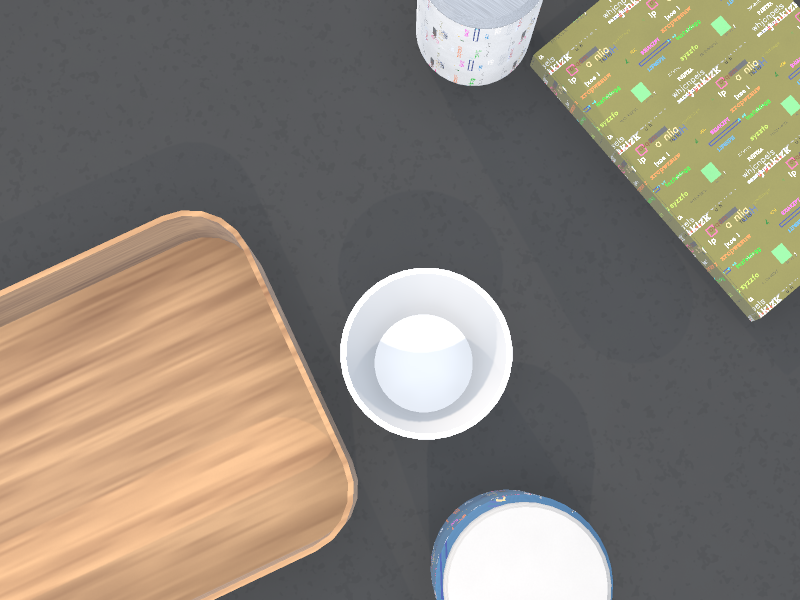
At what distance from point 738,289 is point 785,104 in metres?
0.108

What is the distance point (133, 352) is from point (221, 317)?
53 mm

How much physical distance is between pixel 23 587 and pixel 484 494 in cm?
26.0

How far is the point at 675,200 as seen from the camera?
817 millimetres

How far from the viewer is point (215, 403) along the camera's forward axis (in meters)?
0.825

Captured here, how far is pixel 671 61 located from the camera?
82.6 centimetres

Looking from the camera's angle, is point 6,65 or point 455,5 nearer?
point 455,5

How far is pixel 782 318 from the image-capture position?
834 mm

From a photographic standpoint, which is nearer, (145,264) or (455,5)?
(455,5)

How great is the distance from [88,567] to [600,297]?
12.76 inches

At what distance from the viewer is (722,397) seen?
829 millimetres

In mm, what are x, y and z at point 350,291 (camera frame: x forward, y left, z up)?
(835, 28, 5)

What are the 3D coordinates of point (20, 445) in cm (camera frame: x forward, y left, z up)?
(82.3, 21.2, -8.1)

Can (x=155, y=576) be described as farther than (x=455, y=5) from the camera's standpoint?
Yes

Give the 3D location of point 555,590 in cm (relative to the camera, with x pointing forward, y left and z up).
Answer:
(68.7, -7.3, -13.6)

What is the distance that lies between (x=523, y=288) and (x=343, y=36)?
17.9 cm

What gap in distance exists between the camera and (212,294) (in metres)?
0.832

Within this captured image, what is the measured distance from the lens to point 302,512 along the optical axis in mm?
819

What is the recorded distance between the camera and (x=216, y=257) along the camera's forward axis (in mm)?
834

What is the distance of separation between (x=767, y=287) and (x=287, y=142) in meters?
0.282

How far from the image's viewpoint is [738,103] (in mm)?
823
